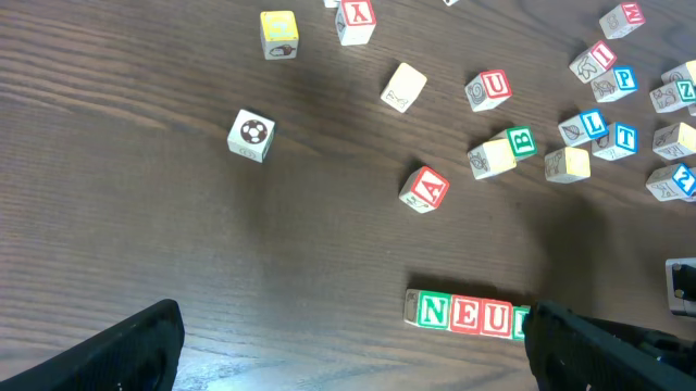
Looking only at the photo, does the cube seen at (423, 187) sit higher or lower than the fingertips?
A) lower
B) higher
B
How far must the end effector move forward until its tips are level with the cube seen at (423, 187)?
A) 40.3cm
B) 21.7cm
B
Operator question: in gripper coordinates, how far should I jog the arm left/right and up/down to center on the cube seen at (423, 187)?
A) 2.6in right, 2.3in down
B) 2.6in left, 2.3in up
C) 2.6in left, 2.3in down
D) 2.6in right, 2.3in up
A
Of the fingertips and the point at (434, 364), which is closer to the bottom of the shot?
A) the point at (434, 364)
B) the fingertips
A
